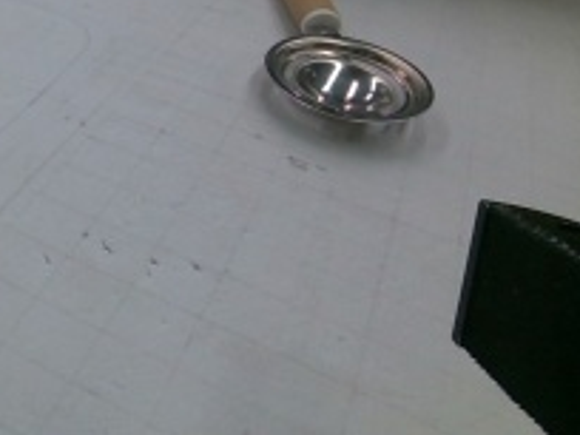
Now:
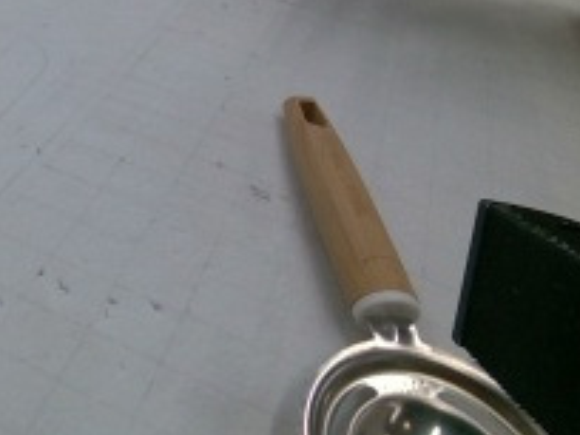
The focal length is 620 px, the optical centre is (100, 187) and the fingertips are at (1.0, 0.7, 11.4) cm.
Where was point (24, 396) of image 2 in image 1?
[71, 345]
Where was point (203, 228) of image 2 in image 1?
[242, 196]
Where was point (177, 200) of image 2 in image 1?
[217, 169]
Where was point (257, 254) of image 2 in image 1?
[295, 220]
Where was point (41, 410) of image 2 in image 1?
[87, 358]
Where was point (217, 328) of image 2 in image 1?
[255, 287]
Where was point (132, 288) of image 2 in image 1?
[173, 250]
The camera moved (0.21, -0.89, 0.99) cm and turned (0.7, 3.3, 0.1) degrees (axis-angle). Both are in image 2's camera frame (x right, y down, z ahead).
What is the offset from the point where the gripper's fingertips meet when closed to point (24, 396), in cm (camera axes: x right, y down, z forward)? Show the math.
Match in image 1: (71, 345)
Lens distortion: small
Corrected for the turn = (71, 345) rotated by (-0.7, -3.3, -0.1) degrees = (35, 354)
Parallax in y = 354 − 396 = -42 px
Pixels from centre = 354 − 187 = 167 px
Depth = (focal length × move down − pixels from centre × move ahead) ÷ parallax = (620 × (-0.89) − 167 × 0.99) ÷ (-42) = (-551.8 − 165.33) ÷ (-42) = -717.13 ÷ (-42) = 17.1 cm
Right of the camera = (x − centre x) × depth ÷ focal length = (24 − 100) × 17.1 ÷ 620 = -2.1 cm
Down from the camera = (y − centre y) × depth ÷ focal length = (396 − 187) × 17.1 ÷ 620 = 5.8 cm
From the fingertips = (right, down, depth) − fingertips = (-2.1, 5.8, 17.1) − (1.0, 0.7, 11.4) = (-3.1, 5.1, 5.7) cm
Between the fingers? no
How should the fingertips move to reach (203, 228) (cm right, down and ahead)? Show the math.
Match in image 1: (242, 196)
Lens distortion: small
Corrected for the turn = (242, 196) rotated by (-0.7, -3.3, -0.1) degrees = (205, 203)
Parallax in y = 203 − 228 = -25 px
Pixels from centre = 203 − 187 = 16 px
Depth = (focal length × move down − pixels from centre × move ahead) ÷ parallax = (620 × (-0.89) − 16 × 0.99) ÷ (-25) = (-551.8 − 15.84) ÷ (-25) = -567.64 ÷ (-25) = 22.7 cm
Right of the camera = (x − centre x) × depth ÷ focal length = (203 − 100) × 22.7 ÷ 620 = 3.8 cm
Down from the camera = (y − centre y) × depth ÷ focal length = (228 − 187) × 22.7 ÷ 620 = 1.5 cm
From the fingertips = (right, down, depth) − fingertips = (3.8, 1.5, 22.7) − (1.0, 0.7, 11.4) = (2.8, 0.8, 11.3) cm
Between the fingers? no
